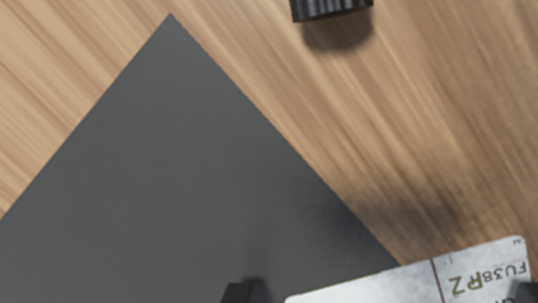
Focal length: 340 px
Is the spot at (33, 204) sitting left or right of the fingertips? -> left
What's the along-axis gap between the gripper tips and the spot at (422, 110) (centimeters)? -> 0.8 centimeters
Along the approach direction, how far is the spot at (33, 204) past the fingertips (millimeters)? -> 12 millimeters
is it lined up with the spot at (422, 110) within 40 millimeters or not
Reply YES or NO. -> NO
